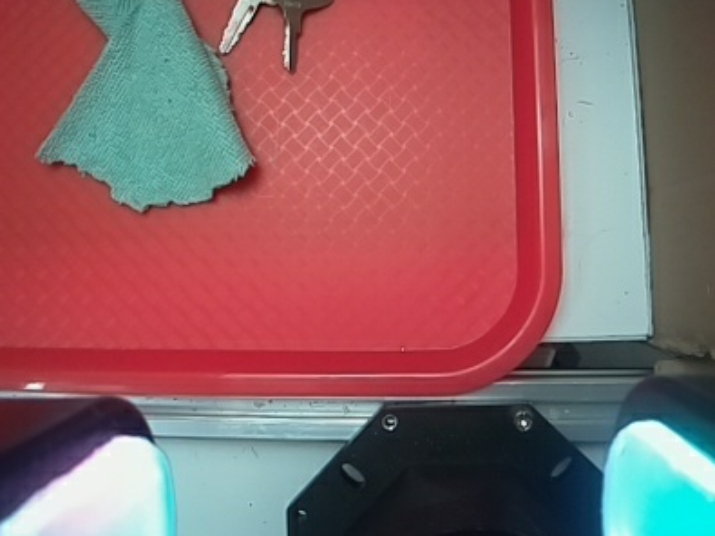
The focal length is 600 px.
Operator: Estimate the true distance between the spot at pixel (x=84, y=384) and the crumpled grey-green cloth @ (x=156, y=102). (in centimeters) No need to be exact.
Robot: around 14 centimeters
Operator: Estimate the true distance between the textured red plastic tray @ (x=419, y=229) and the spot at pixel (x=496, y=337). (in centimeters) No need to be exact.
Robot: around 7 centimeters
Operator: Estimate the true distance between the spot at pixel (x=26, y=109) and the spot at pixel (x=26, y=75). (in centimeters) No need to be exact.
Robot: around 2 centimeters
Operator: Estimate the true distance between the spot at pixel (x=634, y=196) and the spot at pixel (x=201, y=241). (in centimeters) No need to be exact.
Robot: around 22 centimeters
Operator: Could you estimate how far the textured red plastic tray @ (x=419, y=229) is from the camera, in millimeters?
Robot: around 301 millimeters
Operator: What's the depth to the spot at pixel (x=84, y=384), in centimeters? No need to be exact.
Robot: around 29 centimeters
